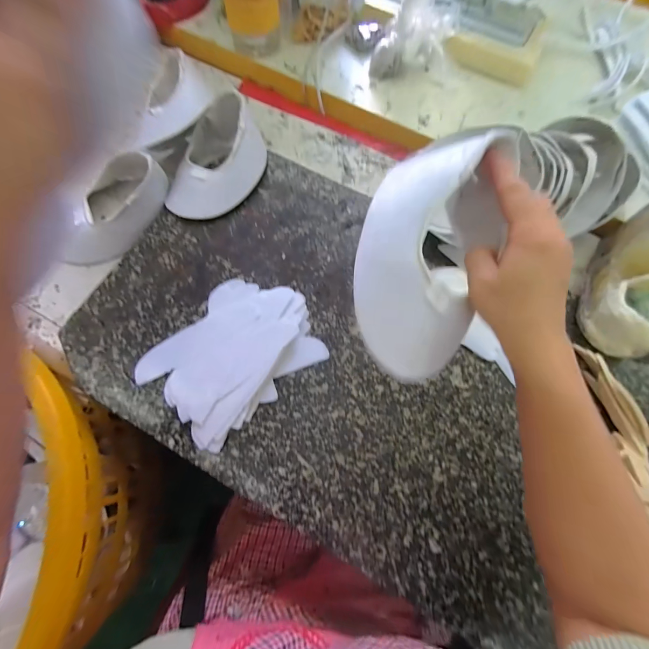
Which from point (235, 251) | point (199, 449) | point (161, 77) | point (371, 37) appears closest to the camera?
point (199, 449)

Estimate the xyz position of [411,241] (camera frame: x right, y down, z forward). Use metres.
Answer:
(0.055, -0.053, 0.193)

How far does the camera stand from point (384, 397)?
330 mm

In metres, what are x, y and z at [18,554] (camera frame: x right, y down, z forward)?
(-0.315, 0.237, 0.318)

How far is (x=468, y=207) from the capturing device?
0.25 metres

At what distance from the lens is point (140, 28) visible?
0.16m

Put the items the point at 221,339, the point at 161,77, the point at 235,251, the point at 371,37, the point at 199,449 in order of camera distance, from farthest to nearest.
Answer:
the point at 371,37
the point at 161,77
the point at 235,251
the point at 221,339
the point at 199,449

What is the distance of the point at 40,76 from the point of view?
12.8cm

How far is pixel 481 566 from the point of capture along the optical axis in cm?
28.3

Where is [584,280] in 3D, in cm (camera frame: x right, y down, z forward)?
(32.1, -5.4, 36.9)

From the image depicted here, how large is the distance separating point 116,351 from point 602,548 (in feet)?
1.48

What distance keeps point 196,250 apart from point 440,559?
427 millimetres

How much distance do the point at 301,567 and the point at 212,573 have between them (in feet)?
0.34

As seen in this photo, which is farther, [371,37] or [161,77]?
[371,37]

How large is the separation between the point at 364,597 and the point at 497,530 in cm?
18.7

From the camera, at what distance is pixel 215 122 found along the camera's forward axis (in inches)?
17.05

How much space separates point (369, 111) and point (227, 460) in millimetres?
516

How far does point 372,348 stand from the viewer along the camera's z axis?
0.20 meters

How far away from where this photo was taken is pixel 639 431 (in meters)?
0.30

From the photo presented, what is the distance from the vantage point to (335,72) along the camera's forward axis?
50.0 cm

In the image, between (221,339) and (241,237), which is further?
(241,237)

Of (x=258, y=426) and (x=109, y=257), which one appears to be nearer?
(x=258, y=426)

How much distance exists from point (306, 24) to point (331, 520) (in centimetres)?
71.7
